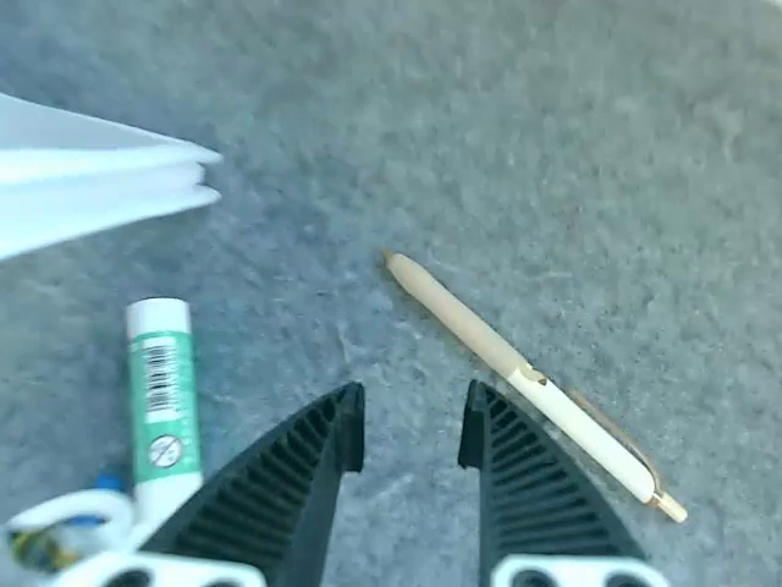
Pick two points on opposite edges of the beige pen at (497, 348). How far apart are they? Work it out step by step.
True span ~ 14.6 cm
Edge pixels: (390, 252), (686, 517)
Span in the image = sqrt((686 - 390)**2 + (517 - 252)**2) = 397 px
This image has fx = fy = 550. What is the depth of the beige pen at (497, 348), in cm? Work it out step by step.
Depth = focal length * true span / span in the image = 550 * 14.6 / 397 = 20.2 cm
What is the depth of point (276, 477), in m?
0.096
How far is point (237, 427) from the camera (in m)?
0.194
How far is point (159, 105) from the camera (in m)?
0.234
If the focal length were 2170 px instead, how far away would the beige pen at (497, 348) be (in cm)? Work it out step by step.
Depth = focal length * true span / span in the image = 2170 * 14.6 / 397 = 79.8 cm
